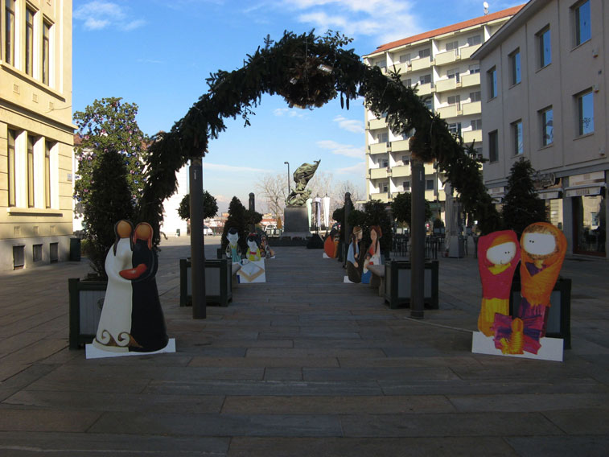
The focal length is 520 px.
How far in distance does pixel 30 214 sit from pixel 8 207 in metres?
1.32

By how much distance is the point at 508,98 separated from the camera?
25609mm

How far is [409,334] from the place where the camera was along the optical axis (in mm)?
6973

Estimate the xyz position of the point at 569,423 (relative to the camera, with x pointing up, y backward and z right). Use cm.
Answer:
(-145, -387, 196)

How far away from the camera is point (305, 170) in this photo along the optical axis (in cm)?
3678

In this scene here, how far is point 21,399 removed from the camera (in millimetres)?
4422

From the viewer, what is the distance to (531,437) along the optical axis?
3635mm

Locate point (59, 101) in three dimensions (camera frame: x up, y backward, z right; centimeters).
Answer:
(479, -1970, -928)

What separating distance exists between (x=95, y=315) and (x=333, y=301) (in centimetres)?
500

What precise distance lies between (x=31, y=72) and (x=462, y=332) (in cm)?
1743

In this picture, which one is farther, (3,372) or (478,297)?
(478,297)

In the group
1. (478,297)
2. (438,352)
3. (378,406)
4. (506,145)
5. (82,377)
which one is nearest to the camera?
(378,406)

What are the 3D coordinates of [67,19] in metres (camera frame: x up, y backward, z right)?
(8.33, -20.78, -9.44)

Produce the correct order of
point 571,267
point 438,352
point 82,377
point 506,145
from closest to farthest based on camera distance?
1. point 82,377
2. point 438,352
3. point 571,267
4. point 506,145

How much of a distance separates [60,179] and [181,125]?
14.9 meters

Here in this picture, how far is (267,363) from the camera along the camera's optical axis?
553cm

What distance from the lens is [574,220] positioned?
67.8ft

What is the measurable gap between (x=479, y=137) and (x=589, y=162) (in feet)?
118

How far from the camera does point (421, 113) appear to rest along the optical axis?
7227 millimetres

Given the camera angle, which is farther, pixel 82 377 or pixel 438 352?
pixel 438 352

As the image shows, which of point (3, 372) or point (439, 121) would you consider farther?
point (439, 121)

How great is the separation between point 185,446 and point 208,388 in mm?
1203

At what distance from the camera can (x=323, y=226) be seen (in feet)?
188
